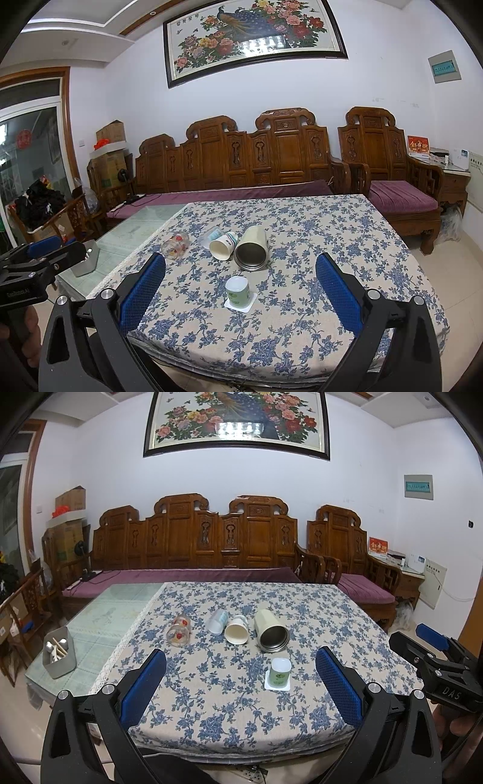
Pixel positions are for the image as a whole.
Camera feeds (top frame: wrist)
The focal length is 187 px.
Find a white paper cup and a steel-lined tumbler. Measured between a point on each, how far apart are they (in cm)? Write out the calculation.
White paper cup: pixel (223, 243), depth ~ 53.6 cm
Steel-lined tumbler: pixel (253, 248), depth ~ 49.7 cm
Difference in the image plane ~ 8.6 cm
Depth difference = 53.6 - 49.7 = 3.9 cm
Total distance = sqrt(difference in the image plane**2 + depth difference**2) = sqrt(8.6**2 + 3.9**2) = 9.4 cm
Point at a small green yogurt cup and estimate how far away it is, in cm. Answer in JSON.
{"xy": [237, 290], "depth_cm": 35.0}
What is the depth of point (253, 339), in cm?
29.1
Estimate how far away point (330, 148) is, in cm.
145.2
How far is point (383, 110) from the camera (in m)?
1.134
